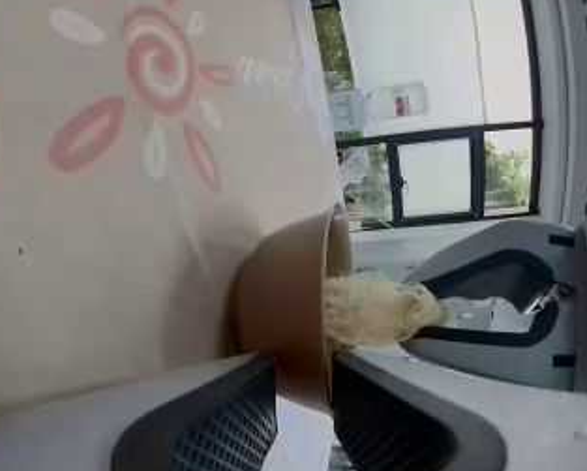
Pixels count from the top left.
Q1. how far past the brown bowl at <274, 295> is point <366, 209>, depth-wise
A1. 286.8 centimeters

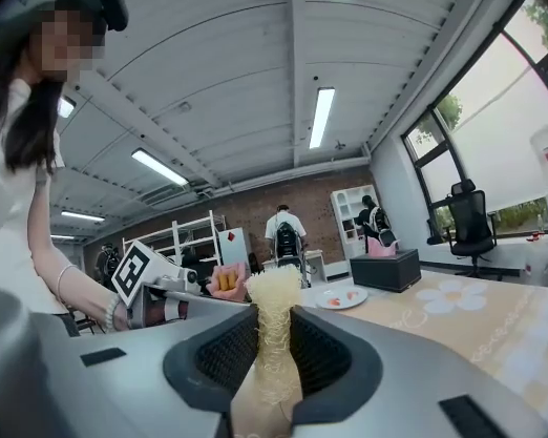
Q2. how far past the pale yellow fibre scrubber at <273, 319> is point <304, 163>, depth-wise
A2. 366.9 centimeters

